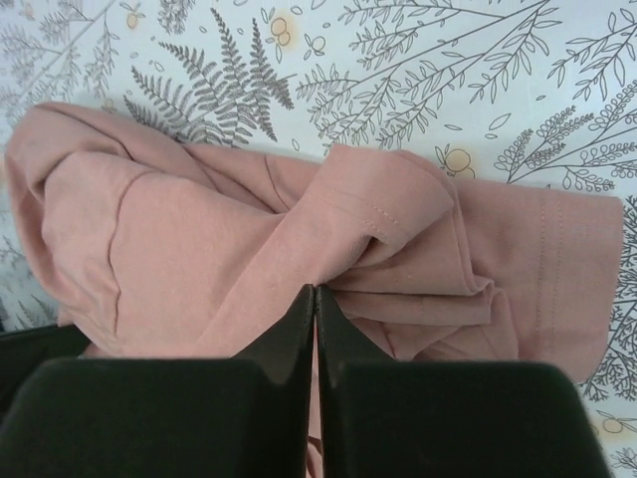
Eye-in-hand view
The surface at x=27, y=344 is farther from the camera than the surface at x=249, y=54 by 3.1 in.
In terms of distance to the camera, between the surface at x=141, y=15 and the surface at x=526, y=322 the larger belongs to the surface at x=141, y=15.
The surface at x=609, y=50 sits 5.4 in from the camera.
In this image, the depth of the surface at x=423, y=318 is roughly 6.2 in.
The direct distance between the surface at x=526, y=322 and the surface at x=423, y=318 works out to 1.7 in.
distance from the surface at x=609, y=50 to the surface at x=249, y=54 is roughly 6.2 in
